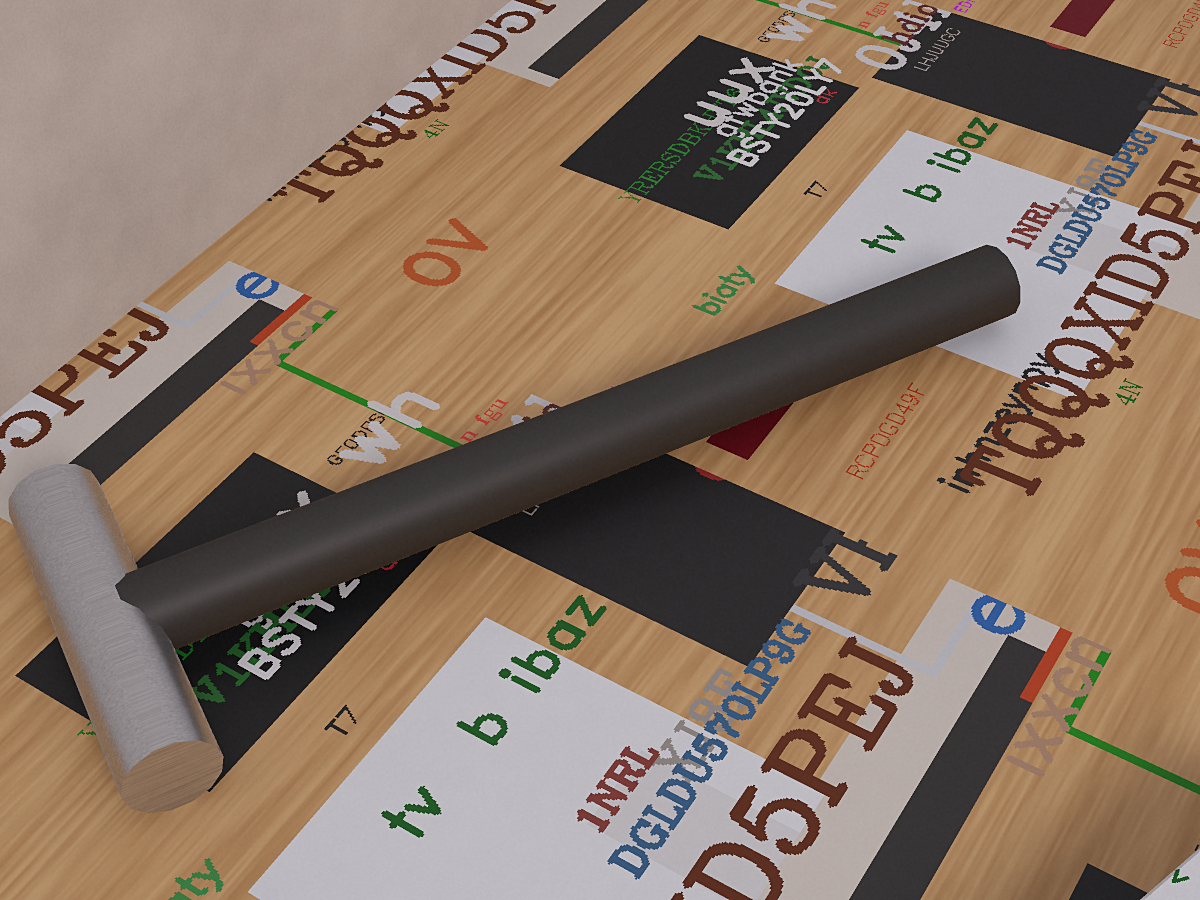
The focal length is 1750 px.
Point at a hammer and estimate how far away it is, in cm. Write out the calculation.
Pixel: (423, 509)
Edges: (65, 655), (1017, 277)
Span in the image = √((1017 − 65)² + (655 − 277)²) = 1024 px
Actual span ≈ 31.3 cm
Depth = focal length × actual span / span in the image = 1750 × 31.3 / 1024 = 53.5 cm
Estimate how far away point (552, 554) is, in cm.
51.4
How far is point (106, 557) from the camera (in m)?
0.48
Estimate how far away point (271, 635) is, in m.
0.49
